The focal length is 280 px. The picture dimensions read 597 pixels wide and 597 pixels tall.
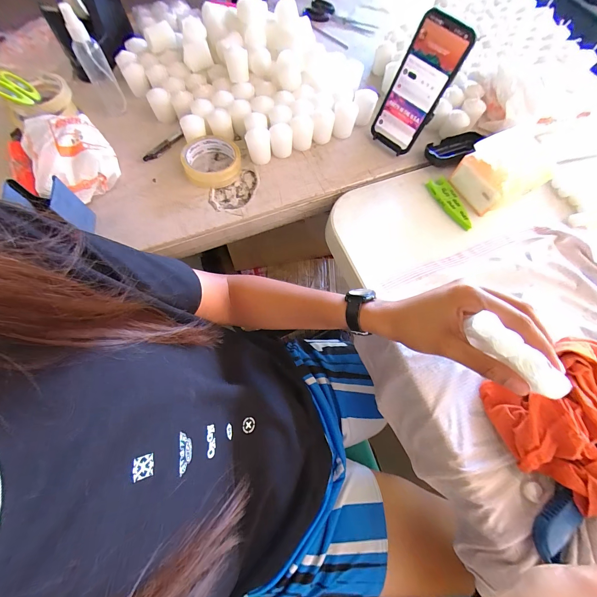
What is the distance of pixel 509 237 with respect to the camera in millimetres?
449

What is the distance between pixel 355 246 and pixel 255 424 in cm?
29.8

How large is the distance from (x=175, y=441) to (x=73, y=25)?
1.929 ft

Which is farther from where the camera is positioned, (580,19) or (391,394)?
(580,19)

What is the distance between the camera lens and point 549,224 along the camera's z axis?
46.4 cm

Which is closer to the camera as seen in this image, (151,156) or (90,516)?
(90,516)

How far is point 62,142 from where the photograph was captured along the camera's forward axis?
39.0cm

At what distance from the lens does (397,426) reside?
0.408 meters

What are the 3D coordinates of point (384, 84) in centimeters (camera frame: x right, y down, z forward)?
(16.8, -42.0, 55.3)

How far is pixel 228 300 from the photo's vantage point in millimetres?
368

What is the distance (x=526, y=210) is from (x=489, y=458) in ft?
1.294

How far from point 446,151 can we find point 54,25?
0.697 metres

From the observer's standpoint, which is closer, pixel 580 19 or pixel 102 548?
pixel 102 548

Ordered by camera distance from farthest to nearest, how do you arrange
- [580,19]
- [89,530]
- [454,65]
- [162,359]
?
1. [580,19]
2. [454,65]
3. [162,359]
4. [89,530]

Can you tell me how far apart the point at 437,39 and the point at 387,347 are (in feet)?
1.407

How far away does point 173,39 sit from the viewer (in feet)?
1.699

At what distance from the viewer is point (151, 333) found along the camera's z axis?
0.755 feet

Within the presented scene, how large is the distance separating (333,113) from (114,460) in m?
0.544

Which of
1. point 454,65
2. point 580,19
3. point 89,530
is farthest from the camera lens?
point 580,19

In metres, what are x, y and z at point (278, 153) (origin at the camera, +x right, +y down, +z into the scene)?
(-0.034, -0.249, 0.482)

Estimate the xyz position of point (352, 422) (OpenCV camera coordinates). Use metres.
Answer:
(0.093, 0.215, 0.483)

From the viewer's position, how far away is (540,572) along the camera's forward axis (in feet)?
0.681

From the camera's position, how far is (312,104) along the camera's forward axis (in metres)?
0.462
